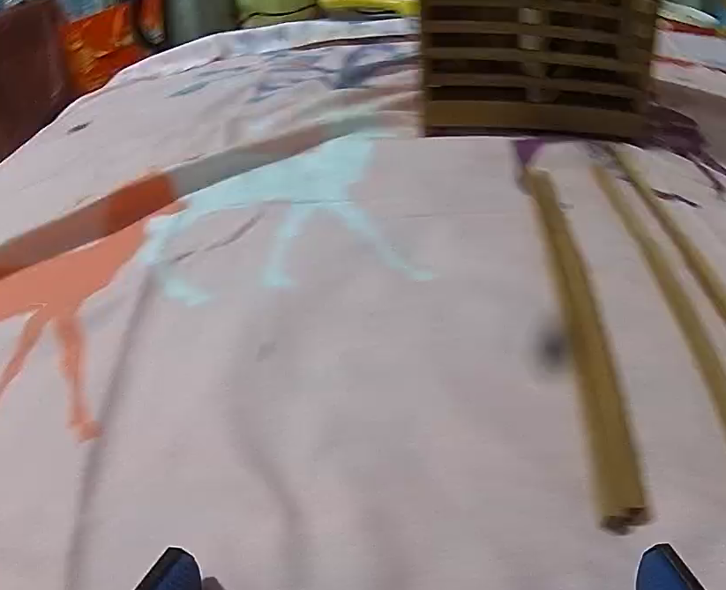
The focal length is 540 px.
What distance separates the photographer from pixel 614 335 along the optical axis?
0.170 meters

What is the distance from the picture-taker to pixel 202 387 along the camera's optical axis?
0.166 metres

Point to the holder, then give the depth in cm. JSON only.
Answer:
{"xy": [538, 48], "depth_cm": 28.6}

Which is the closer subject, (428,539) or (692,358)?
(428,539)

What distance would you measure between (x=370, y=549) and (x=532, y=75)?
0.926 ft

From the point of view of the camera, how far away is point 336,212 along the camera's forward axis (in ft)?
0.822

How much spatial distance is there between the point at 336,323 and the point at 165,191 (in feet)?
0.513

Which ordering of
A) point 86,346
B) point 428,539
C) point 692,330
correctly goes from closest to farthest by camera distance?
point 428,539, point 692,330, point 86,346

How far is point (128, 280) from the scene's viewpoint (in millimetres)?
224

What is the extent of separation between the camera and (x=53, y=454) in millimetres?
149

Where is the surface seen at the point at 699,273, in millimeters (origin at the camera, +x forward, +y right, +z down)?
(194, 138, -14)

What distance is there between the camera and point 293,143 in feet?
1.043

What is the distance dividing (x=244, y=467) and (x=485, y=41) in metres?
0.267

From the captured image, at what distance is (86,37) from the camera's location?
1.745 meters

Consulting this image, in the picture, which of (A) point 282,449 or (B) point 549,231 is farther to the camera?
(B) point 549,231

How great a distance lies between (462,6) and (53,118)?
2025mm

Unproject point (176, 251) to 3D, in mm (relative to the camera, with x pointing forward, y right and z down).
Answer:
(239, -85, -22)

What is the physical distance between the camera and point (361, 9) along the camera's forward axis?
0.817 m
